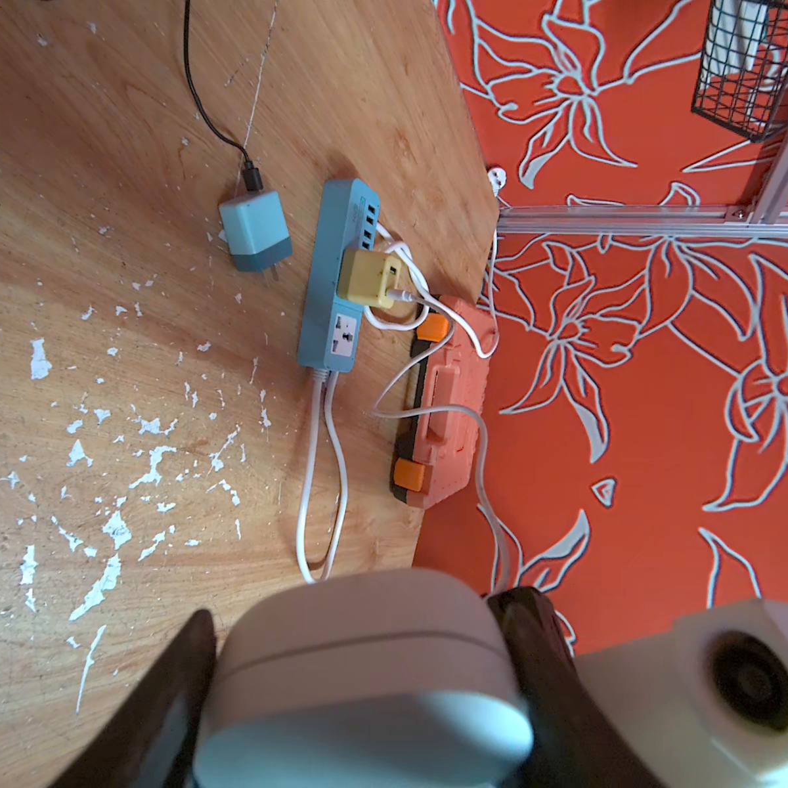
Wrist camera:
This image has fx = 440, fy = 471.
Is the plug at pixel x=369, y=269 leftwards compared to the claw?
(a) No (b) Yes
a
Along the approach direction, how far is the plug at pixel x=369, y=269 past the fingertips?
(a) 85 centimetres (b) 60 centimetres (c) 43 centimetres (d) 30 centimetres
d
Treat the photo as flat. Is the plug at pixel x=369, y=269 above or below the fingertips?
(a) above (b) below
a
